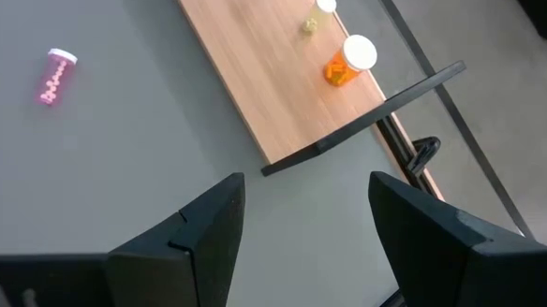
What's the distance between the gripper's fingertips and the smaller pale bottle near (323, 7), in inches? That's about 12.4 inches.
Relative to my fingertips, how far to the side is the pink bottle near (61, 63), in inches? Roughly 10.8 inches to the left.
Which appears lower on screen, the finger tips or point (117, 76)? In the picture, the finger tips appear lower than point (117, 76).
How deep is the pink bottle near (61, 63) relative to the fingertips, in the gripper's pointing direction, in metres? About 0.268 metres.
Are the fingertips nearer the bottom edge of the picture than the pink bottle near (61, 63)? Yes.
